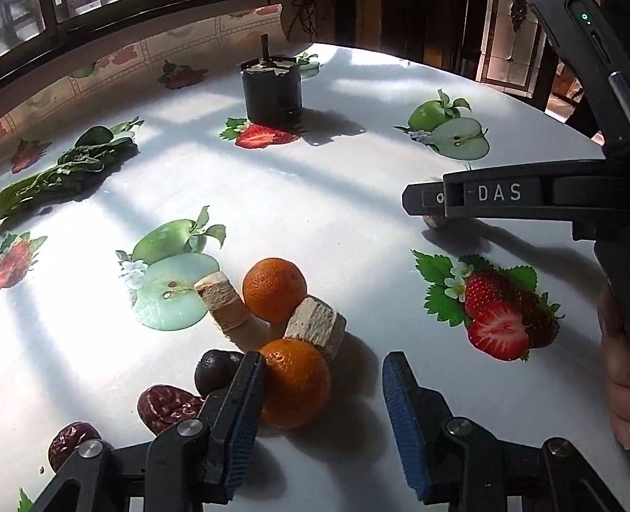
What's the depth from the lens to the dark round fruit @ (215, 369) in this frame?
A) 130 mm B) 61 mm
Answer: A
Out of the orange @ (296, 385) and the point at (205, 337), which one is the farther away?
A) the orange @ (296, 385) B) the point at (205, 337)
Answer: B
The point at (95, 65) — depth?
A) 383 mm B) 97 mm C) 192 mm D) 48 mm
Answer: A
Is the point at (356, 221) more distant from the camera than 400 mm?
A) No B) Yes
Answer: A
